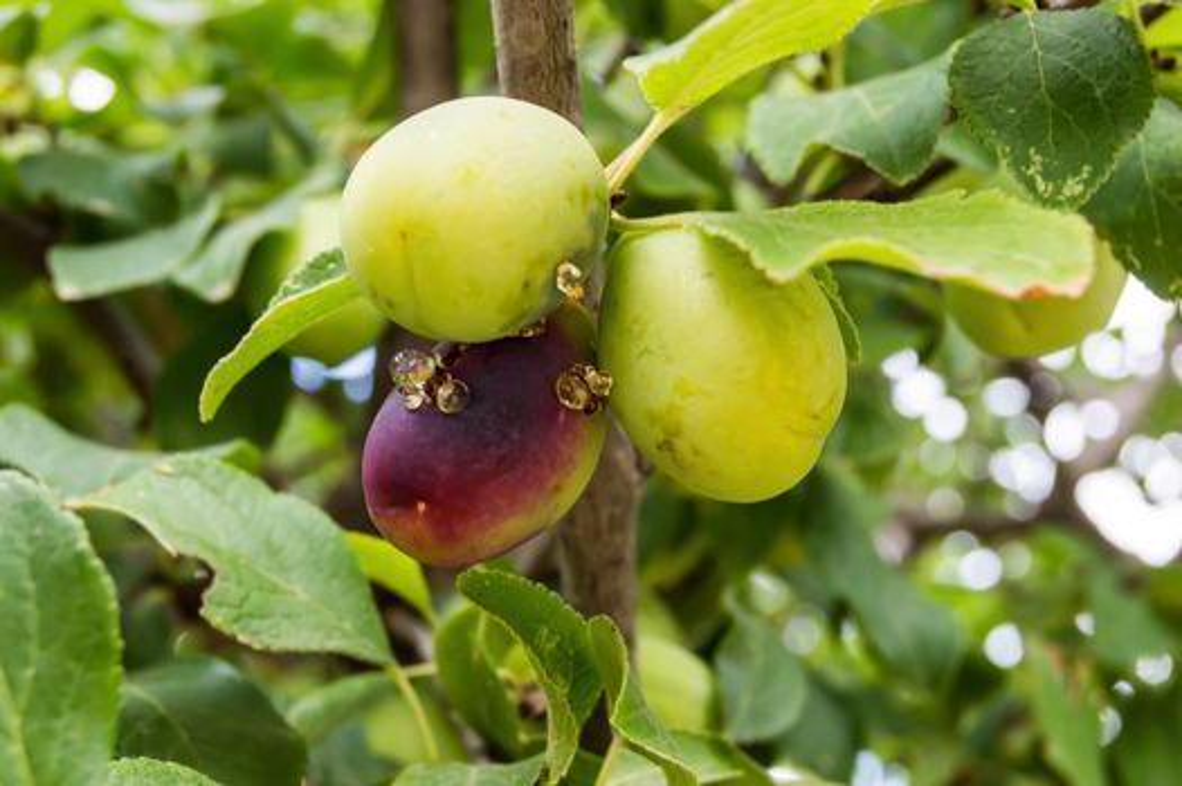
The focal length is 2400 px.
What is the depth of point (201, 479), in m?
0.44
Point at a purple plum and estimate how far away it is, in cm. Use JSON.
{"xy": [486, 445], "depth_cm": 35.3}
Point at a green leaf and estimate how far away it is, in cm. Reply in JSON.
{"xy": [917, 241], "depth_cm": 32.2}
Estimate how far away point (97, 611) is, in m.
0.33
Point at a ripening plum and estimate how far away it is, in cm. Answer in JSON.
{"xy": [720, 364], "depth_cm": 33.7}
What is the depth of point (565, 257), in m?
0.34
